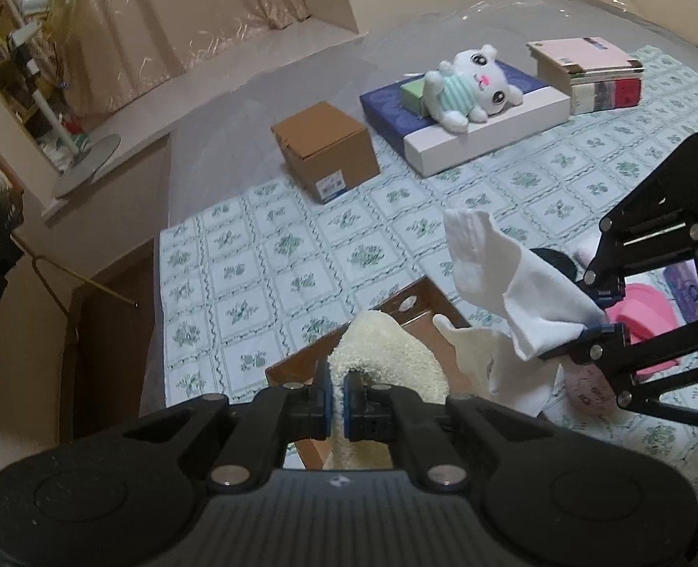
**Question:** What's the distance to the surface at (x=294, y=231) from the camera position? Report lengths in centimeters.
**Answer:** 60.3 cm

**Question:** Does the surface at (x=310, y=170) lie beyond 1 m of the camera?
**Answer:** no

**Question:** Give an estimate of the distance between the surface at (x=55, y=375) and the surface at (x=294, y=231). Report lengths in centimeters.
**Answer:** 124.2 cm

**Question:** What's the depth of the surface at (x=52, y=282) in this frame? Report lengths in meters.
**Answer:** 1.206 m

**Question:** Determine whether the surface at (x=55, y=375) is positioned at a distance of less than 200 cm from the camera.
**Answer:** yes

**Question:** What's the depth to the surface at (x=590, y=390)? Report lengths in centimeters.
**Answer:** 30.5 cm

